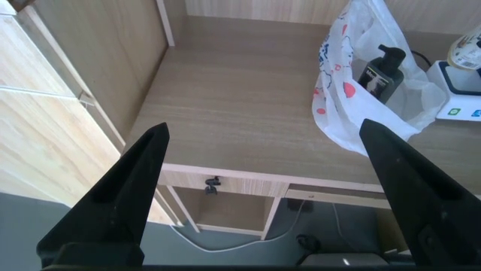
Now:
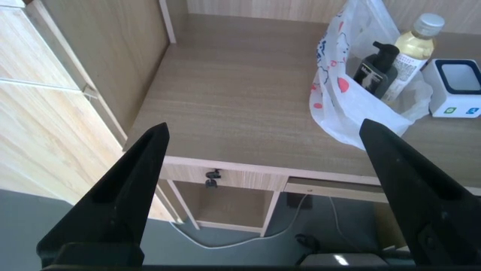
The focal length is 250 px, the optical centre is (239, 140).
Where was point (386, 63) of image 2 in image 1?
[392, 67]
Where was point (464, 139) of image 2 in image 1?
[470, 145]
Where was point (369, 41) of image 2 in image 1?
[372, 43]
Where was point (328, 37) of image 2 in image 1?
[331, 40]
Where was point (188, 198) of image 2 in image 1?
[188, 203]
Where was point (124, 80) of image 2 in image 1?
[121, 85]
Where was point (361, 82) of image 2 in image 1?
[366, 86]
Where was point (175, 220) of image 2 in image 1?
[175, 224]
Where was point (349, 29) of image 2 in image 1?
[352, 32]
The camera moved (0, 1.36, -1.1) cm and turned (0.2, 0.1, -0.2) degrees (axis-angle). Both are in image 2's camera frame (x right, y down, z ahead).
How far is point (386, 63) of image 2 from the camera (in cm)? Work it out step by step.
Match in image 1: (392, 67)
Lens distortion: small
With the camera's turn undone = (392, 67) rotated by (-0.2, -0.1, 0.2) degrees = (391, 69)
Disparity in y = 69 - 63 = 6 px, too small to triangulate
Depth by eye ≈ 43.5 cm
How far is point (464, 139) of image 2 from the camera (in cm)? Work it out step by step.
Match in image 1: (470, 145)
Lens distortion: small
With the camera's turn undone = (470, 145) rotated by (-0.2, -0.1, 0.2) degrees = (469, 147)
Disparity in y = 147 - 139 = 8 px, too small to triangulate
Depth by eye ≈ 48.3 cm
